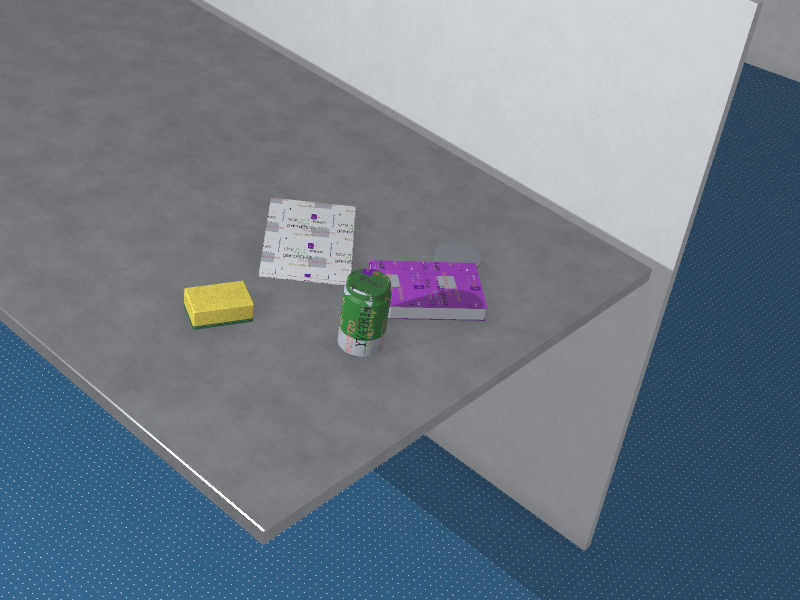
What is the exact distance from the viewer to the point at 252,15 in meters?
2.95

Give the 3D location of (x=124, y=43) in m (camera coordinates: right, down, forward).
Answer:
(-0.591, -0.550, 2.770)

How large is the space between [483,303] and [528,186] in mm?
487

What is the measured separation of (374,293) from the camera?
1.98 m

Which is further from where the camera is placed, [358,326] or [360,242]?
[360,242]

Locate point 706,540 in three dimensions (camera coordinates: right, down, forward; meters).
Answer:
(0.704, 0.553, 2.965)

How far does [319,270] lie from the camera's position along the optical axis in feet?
7.24

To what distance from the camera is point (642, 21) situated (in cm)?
224.1

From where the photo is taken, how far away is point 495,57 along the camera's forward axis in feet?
8.21

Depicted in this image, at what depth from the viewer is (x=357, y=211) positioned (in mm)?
2378

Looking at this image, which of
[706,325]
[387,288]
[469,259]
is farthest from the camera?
[706,325]

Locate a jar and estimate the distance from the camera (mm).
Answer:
(364, 312), 1993 mm

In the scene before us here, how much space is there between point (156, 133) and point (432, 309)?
0.72 metres

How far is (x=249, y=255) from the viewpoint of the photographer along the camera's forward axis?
7.321 ft

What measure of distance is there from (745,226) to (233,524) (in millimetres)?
2020

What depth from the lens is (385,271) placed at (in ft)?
7.22

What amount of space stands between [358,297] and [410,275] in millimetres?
235

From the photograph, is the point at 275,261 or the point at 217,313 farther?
the point at 275,261
